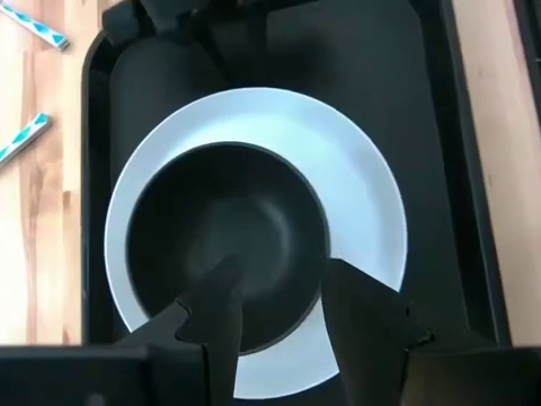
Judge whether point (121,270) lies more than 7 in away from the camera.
yes
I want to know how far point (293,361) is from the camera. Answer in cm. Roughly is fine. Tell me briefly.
Relative to the camera, point (293,361) sits at a depth of 31 cm.
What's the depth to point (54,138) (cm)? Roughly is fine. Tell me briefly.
Point (54,138) lies at roughly 40 cm from the camera.
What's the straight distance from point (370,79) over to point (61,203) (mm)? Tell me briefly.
The 3D distance between point (370,79) and point (61,203) comes to 342 mm.
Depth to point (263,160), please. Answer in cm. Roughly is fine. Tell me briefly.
The depth of point (263,160) is 29 cm.
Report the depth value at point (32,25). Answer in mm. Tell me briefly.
Seen from the camera, point (32,25) lies at a depth of 415 mm.
